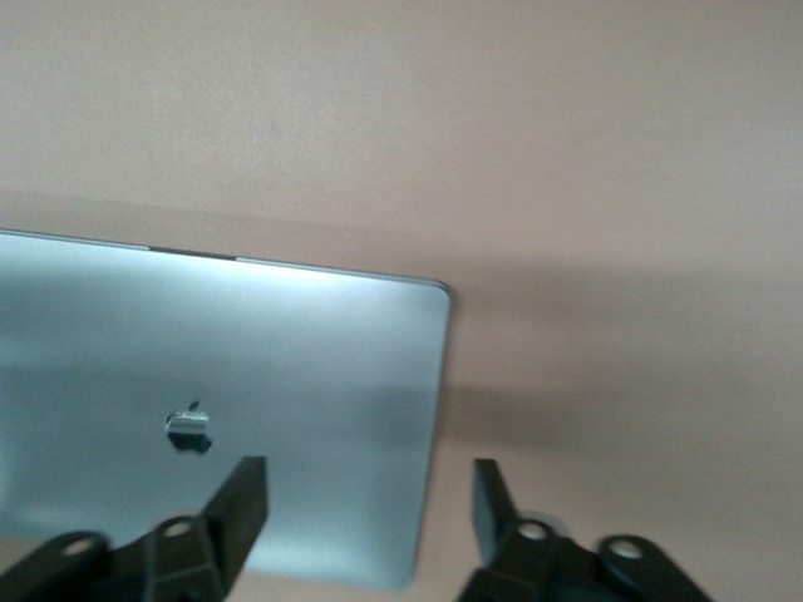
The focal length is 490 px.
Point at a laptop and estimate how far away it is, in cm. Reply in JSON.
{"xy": [157, 366], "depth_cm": 29.6}
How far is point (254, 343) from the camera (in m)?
0.29
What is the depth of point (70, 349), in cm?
29.7
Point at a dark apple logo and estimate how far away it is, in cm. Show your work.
Location: (185, 427)
Opposite edges: (181, 412), (201, 453)
Apparent size = √((201 − 181)² + (453 − 412)²) = 46 px
Actual size ≈ 3.0 cm
Distance = focal length × actual size / apparent size = 490 × 3.0 / 46 = 32.0 cm
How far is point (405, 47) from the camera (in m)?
0.26
